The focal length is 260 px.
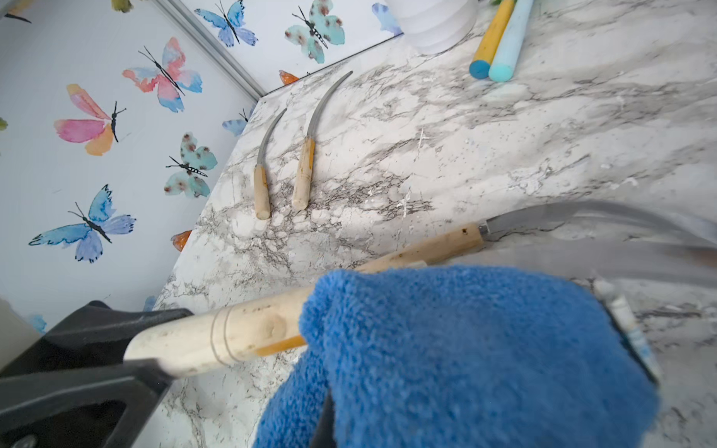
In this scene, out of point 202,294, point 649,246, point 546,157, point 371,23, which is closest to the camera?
point 649,246

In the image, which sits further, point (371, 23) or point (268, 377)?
point (371, 23)

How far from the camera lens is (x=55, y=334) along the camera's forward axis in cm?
13.0

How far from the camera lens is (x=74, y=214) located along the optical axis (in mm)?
473

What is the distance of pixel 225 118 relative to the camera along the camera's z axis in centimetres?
67.6

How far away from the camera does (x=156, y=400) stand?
0.106 metres

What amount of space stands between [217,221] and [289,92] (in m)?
0.322

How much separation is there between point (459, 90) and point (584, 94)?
12.6cm

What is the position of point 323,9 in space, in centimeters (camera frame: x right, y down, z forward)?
(-6.9, -38.7, 49.6)

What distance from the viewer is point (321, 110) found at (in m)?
0.489

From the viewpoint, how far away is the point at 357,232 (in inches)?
12.53

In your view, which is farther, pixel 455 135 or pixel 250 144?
pixel 250 144

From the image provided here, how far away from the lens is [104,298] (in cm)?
50.7

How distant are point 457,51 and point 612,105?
7.98 inches

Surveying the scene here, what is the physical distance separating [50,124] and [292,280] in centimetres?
51.8

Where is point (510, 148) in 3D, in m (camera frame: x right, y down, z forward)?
(0.151, -0.070, 0.259)

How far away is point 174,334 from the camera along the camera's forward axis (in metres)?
0.101

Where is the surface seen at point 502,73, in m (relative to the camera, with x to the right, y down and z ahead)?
(0.158, -0.155, 0.285)

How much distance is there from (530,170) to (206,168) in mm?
683

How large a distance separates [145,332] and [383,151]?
1.012ft

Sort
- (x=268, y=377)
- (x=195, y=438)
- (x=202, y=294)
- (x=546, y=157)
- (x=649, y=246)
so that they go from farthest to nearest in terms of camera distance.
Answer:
(x=202, y=294)
(x=195, y=438)
(x=268, y=377)
(x=546, y=157)
(x=649, y=246)

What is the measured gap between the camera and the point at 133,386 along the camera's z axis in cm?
9.7
